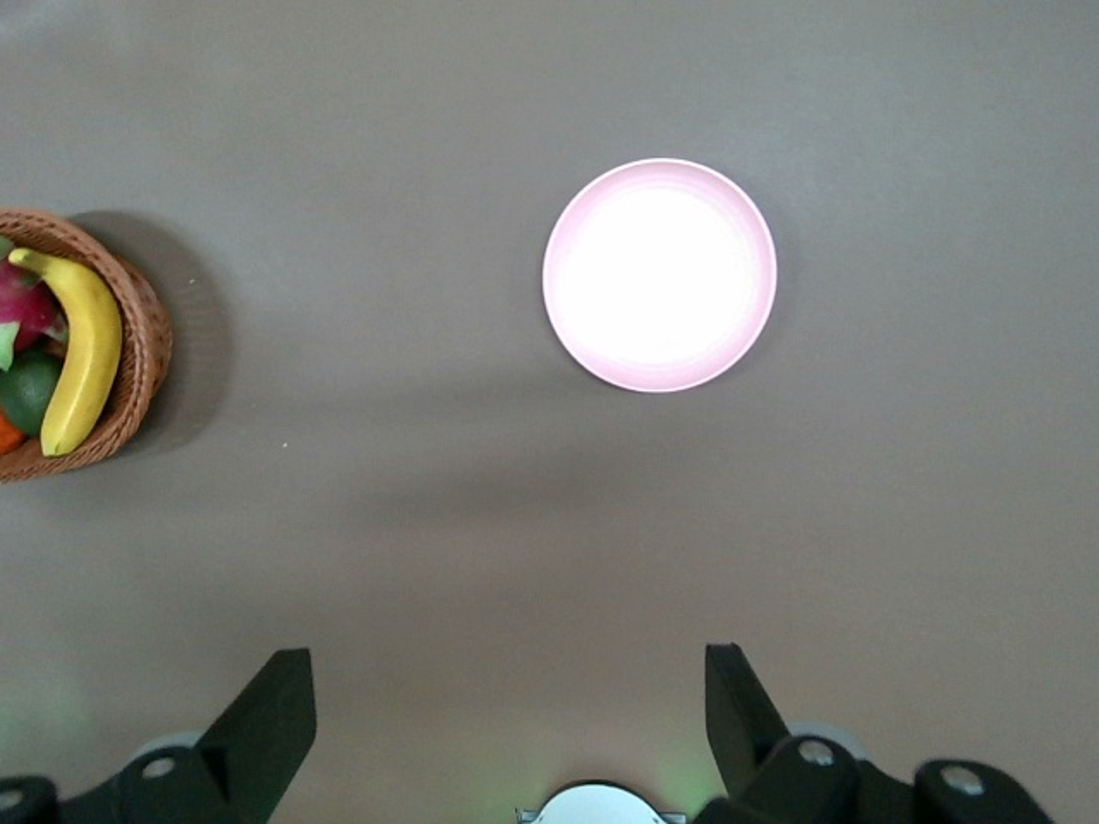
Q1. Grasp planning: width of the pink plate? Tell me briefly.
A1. About 7.8 in.

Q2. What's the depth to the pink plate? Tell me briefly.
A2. That's 22.7 in.

